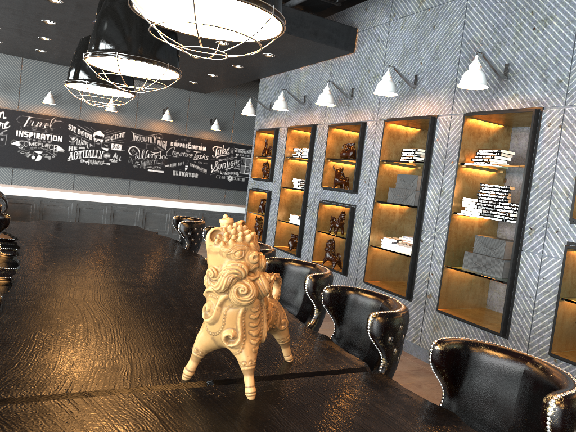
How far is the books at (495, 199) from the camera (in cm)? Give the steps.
Edges: (477, 198), (510, 201)
True size ≈ 28.3 cm
Size in the image = √((510 - 477)² + (201 - 198)²) = 33 px
Focal length ≈ 500 px
Depth = focal length × true size / size in the image = 500 × 28.3 / 33 = 428.8 cm
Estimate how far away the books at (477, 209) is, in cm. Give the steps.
Edges: (463, 208), (491, 210)
True size ≈ 24.8 cm
Size in the image = √((491 - 463)² + (210 - 208)²) = 28 px
Depth = focal length × true size / size in the image = 500 × 24.8 / 28 = 442.9 cm
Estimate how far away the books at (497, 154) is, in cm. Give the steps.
Edges: (476, 154), (514, 155)
True size ≈ 33.8 cm
Size in the image = √((514 - 476)² + (155 - 154)²) = 38 px
Depth = focal length × true size / size in the image = 500 × 33.8 / 38 = 444.7 cm
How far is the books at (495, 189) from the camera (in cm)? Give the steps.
Edges: (480, 186), (514, 190)
True size ≈ 29.8 cm
Size in the image = √((514 - 480)² + (190 - 186)²) = 34 px
Depth = focal length × true size / size in the image = 500 × 29.8 / 34 = 438.2 cm
